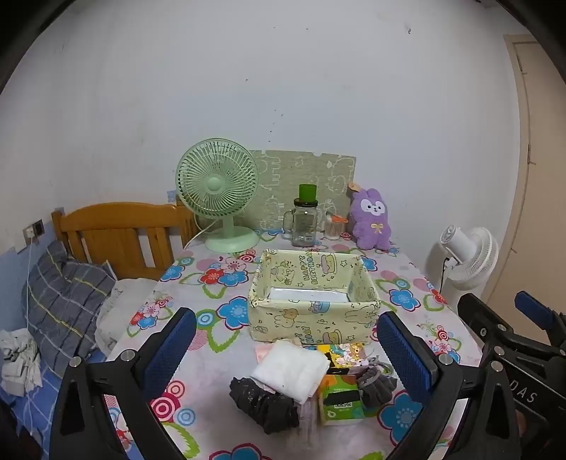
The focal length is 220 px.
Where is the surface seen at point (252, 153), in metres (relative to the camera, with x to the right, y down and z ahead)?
(-0.111, -0.316, 0.683)

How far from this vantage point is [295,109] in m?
0.616

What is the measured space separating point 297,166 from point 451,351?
0.689 meters

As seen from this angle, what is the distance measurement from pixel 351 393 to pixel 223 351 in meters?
0.208

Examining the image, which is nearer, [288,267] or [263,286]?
[263,286]

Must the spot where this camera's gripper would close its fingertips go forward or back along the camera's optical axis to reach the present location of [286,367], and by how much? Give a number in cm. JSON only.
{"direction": "forward", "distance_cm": 12.5}

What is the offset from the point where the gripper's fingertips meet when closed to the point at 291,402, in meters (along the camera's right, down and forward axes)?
(0.007, 0.141, 0.072)

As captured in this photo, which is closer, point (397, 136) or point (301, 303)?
point (301, 303)

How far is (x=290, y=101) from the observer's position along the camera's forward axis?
60.4 cm

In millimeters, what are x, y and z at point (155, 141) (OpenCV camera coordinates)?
(-480, -389, 629)

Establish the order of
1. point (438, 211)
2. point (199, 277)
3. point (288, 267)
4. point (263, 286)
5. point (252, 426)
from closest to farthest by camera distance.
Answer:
1. point (252, 426)
2. point (263, 286)
3. point (288, 267)
4. point (199, 277)
5. point (438, 211)

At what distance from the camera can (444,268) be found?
72.6 centimetres

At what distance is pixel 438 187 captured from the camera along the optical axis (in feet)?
2.403

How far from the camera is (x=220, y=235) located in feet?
2.216

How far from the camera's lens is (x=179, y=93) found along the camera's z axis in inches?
22.00

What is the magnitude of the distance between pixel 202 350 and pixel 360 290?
0.971 feet

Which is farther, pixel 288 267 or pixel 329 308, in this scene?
pixel 288 267

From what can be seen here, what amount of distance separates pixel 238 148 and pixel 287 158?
0.254m

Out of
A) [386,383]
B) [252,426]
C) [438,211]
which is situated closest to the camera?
[252,426]

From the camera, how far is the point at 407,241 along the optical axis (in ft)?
2.745

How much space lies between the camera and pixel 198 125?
62.2cm

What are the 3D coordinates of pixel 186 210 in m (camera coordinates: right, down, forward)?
(-0.348, -0.132, 0.708)

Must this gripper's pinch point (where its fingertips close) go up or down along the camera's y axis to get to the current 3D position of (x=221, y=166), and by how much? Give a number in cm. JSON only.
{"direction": "up", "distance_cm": 22.9}

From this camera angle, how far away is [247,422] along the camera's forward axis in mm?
210

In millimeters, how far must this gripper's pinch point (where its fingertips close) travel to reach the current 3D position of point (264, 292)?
269

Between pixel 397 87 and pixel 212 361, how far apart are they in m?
0.968

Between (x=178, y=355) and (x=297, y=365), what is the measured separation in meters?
0.213
